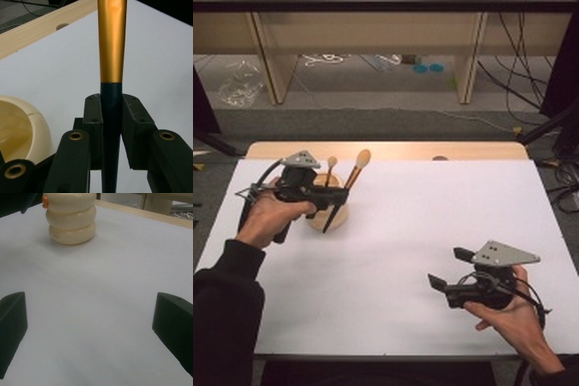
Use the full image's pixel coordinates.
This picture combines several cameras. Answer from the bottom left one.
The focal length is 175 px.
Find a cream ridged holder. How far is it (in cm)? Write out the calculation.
Position in the image: (72, 218)
Opposite edges: (47, 219), (94, 219)
Apparent span = 94 - 47 = 47 px
Physical span ≈ 9.3 cm
Distance from the camera = focal length × physical span / apparent span = 175 × 9.3 / 47 = 34.6 cm
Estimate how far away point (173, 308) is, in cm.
8.5
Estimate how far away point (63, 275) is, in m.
0.292
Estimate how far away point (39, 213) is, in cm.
50.4
